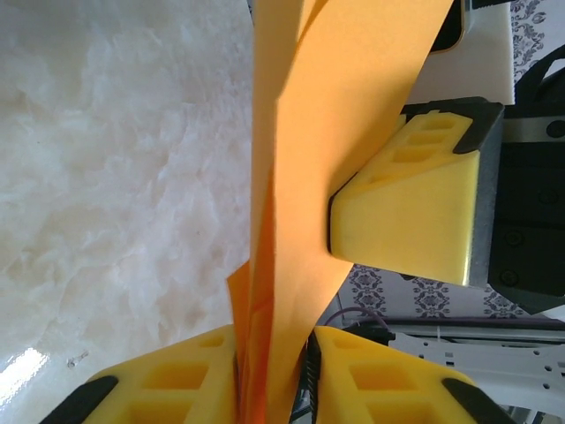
- Distance (the spot at pixel column 72, row 340, the spot at pixel column 548, row 175) (mm): 251
- Distance (the spot at pixel column 27, row 344, the spot at pixel column 537, row 323) (mm): 781
- Distance (the spot at pixel column 224, row 19, the spot at pixel column 138, row 99) (mm): 206
- sensor-to-spot at pixel column 224, row 19 distance (mm): 416
- range offset the spot at pixel column 537, row 323 behind the spot at pixel column 138, row 99 (mm): 366
- the spot at pixel column 548, row 175 vs the spot at pixel column 177, row 210 farther: spot at pixel column 177, row 210
- the spot at pixel column 72, row 340 depth estimate (mm): 208
- the spot at pixel column 27, row 344 camera depth (mm): 185
